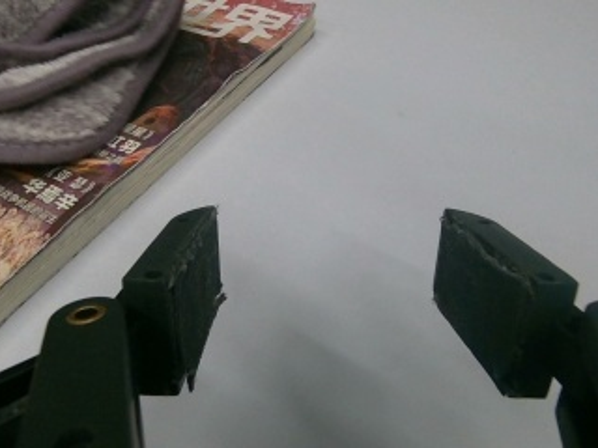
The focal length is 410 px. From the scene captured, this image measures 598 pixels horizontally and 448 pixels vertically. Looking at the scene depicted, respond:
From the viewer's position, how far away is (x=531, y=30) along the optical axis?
0.272 metres

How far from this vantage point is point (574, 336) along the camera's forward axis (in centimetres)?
6.7

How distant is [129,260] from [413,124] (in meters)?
0.144

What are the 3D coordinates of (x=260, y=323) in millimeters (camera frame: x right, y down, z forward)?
(-12, 32, 132)

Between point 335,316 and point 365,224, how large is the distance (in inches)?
1.64

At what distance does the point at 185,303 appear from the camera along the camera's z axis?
0.241 feet

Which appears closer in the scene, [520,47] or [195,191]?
[195,191]

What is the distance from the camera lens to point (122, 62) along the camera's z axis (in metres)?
0.175

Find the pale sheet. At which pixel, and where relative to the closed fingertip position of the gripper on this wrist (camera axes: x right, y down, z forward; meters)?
(423, 140), offset (0.051, -0.046, 0.081)

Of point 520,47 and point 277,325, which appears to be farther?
point 520,47

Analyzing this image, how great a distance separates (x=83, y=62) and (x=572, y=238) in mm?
208

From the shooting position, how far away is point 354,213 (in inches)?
6.42

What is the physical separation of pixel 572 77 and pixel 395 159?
0.464 feet

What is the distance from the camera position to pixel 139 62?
0.179 metres

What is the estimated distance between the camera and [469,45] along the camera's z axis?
253 mm

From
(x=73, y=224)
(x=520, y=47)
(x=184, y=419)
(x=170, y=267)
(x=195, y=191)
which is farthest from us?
(x=520, y=47)

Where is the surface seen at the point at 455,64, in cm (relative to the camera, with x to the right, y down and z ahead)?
(9.1, -9.4, 23.8)

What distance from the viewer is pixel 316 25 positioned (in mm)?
255
